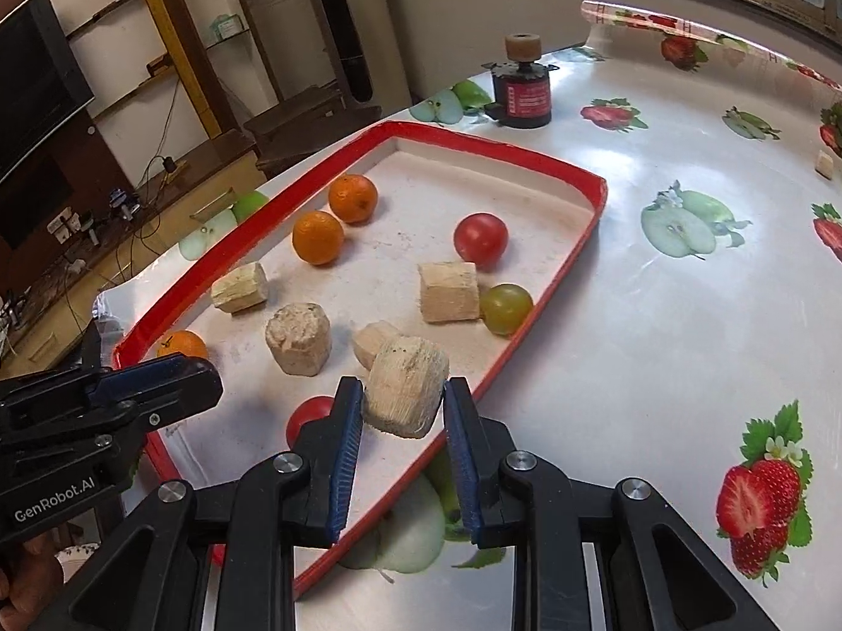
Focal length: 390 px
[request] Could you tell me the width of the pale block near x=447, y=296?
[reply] Best guess: 2.9 cm.
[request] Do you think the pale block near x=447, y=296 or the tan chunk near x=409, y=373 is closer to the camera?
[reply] The tan chunk, by the look of it.
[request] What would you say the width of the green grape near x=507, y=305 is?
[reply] roughly 2.4 cm
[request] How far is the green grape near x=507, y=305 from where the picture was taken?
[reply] About 18.5 cm from the camera.
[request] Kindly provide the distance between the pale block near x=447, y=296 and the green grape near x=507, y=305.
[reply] roughly 3.1 cm
